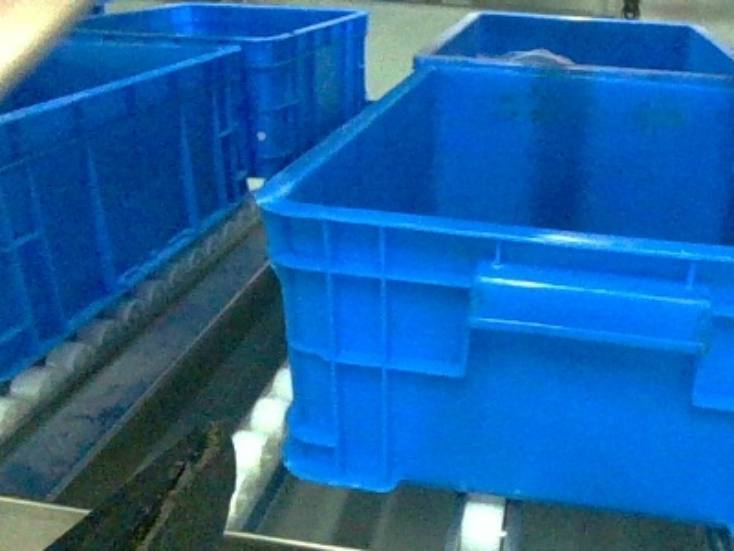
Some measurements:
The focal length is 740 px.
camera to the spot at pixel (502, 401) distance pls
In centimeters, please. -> around 36 cm
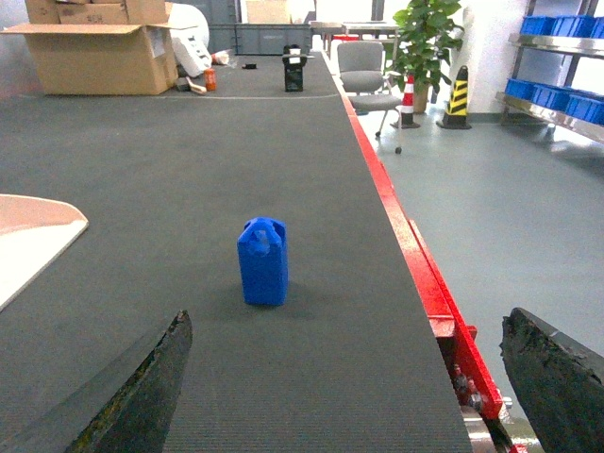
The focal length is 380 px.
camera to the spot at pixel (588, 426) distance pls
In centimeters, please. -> around 7 cm
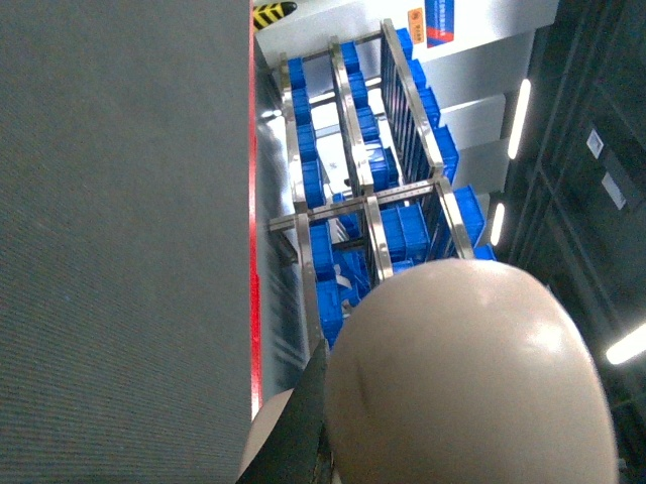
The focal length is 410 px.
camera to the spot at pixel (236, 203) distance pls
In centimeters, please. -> around 55 cm
